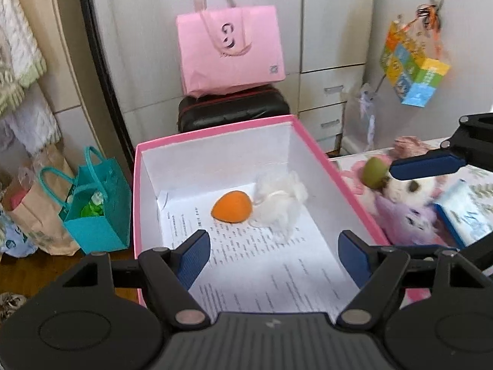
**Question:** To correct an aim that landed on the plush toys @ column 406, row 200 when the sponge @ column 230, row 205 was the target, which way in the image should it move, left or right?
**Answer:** left

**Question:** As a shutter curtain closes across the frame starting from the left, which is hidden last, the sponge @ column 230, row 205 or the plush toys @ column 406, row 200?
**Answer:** the plush toys

